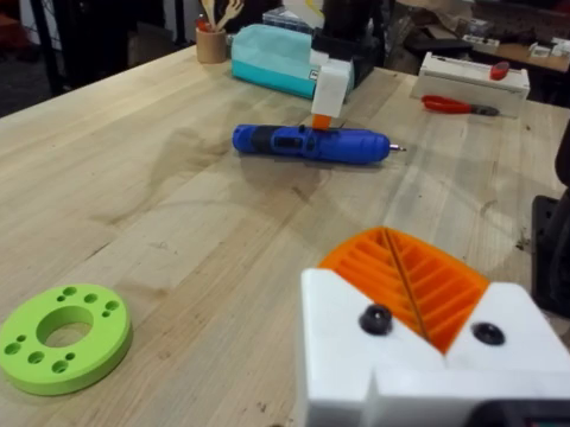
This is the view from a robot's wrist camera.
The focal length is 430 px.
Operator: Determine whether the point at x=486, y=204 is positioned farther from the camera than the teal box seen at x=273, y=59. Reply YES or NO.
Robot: NO
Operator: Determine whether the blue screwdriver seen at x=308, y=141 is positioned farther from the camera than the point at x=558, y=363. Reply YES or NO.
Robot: YES
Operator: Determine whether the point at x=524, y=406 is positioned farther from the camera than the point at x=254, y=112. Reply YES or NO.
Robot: NO
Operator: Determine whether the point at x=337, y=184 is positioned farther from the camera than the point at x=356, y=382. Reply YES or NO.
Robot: YES
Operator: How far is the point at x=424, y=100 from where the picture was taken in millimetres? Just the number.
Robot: 746
